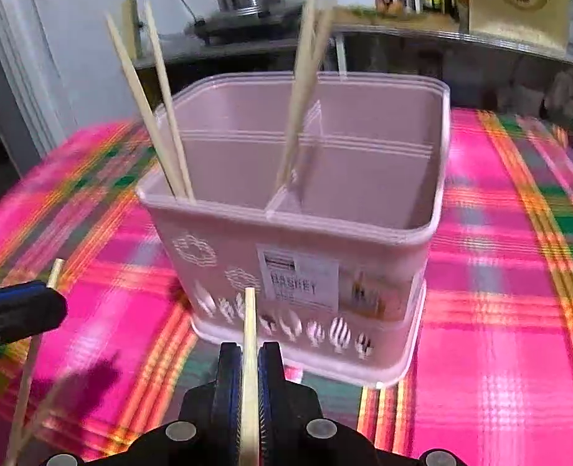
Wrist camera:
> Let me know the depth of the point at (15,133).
151.0 centimeters
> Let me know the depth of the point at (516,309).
22.9 centimeters
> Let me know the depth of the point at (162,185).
20.2 centimeters
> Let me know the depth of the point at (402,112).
19.7 centimeters
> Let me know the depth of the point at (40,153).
116.1 centimeters
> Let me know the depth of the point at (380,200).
18.5 centimeters
